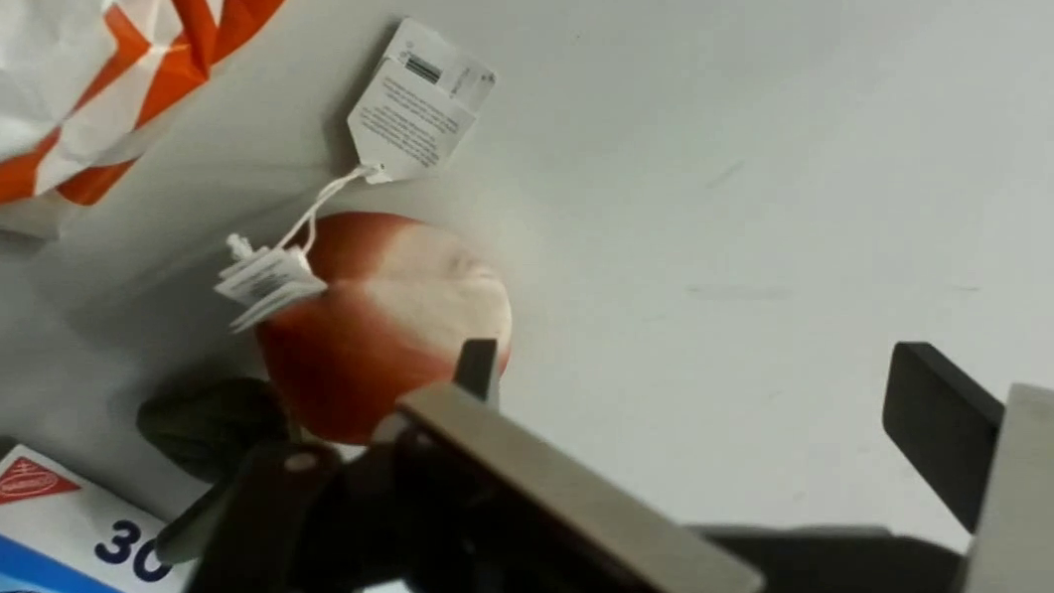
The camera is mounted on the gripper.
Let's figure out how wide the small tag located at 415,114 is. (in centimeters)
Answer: Around 3.2 cm.
